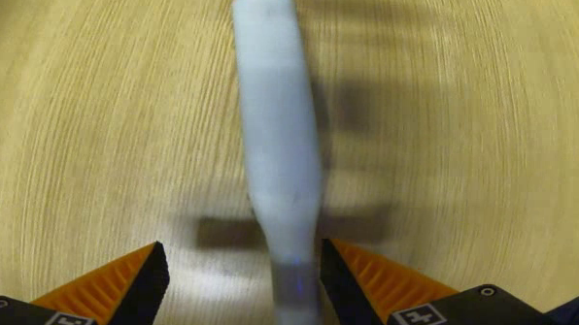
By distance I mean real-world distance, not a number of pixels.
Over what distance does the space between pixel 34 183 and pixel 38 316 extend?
6.97 inches

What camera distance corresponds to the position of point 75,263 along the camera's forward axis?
0.18 metres

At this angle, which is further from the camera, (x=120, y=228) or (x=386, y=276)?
(x=120, y=228)

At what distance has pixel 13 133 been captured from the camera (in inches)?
7.50

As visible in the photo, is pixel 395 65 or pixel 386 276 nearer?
pixel 386 276

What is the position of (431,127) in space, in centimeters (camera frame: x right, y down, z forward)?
(10.0, -2.3, 20.0)

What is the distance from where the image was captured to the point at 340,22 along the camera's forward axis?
20.4cm

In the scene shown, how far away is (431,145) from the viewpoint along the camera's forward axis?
7.83 inches

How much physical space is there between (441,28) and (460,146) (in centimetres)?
10.5

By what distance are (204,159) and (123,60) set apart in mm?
109

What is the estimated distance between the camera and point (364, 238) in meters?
0.19

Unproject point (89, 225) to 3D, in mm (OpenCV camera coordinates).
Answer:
(-139, 58, 188)

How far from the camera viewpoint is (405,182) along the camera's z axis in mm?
197

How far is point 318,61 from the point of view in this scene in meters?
0.20

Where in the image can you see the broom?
(280,145)

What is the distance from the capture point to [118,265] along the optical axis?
119mm

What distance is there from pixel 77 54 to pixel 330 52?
0.671 ft

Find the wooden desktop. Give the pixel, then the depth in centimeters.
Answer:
[153, 78], 19.7 centimeters
